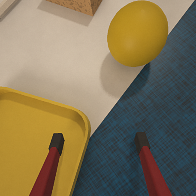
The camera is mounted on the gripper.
The lateral shift required before the jaws line up with the ball is 31 millimetres to the right.
Counting only the direction the gripper points, the ball is ahead of the jaw tips by 36 millimetres.
